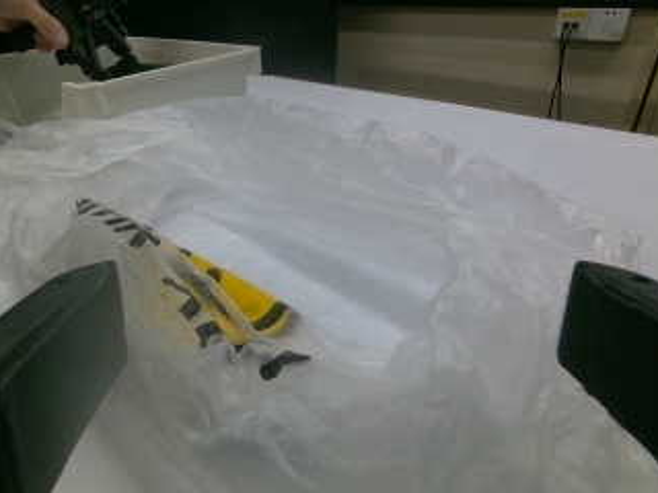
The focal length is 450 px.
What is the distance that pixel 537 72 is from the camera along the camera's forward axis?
1396mm

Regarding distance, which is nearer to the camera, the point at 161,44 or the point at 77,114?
the point at 77,114

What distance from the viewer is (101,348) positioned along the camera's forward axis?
7.6 centimetres

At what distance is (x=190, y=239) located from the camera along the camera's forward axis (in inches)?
11.02

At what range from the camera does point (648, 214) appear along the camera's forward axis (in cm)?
30.0

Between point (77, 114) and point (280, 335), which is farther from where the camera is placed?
point (77, 114)

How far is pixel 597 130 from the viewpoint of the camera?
430 millimetres

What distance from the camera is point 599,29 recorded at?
126.6 centimetres

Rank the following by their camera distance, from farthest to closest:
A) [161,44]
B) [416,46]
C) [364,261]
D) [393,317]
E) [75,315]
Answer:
1. [416,46]
2. [161,44]
3. [364,261]
4. [393,317]
5. [75,315]

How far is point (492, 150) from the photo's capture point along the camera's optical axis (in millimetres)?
401

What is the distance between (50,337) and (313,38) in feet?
5.081

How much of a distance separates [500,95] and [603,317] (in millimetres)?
1573

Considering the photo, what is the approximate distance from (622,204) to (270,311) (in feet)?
0.846

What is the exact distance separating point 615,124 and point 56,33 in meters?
1.455

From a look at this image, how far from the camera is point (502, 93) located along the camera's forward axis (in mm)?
1477

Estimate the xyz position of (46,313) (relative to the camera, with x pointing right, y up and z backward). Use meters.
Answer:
(-0.042, -0.010, -0.063)

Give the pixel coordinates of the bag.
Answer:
(327, 206)

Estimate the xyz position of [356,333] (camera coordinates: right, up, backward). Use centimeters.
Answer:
(1.2, -4.0, -20.7)
